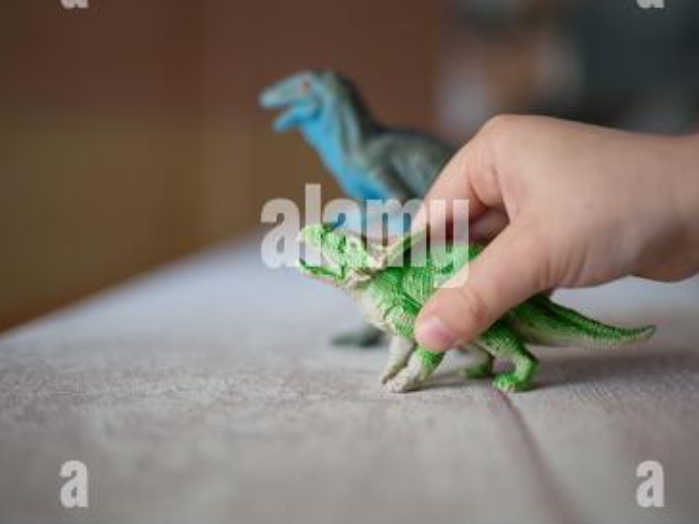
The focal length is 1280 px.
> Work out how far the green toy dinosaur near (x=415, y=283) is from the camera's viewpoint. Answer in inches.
17.4 in
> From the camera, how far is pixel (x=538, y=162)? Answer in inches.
16.6 in
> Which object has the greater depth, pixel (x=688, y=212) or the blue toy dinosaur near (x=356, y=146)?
The blue toy dinosaur near (x=356, y=146)
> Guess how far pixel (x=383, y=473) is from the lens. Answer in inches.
14.5 in
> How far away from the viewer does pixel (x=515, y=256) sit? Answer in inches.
16.1 in
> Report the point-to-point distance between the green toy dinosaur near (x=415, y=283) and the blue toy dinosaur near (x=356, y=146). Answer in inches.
3.9 in
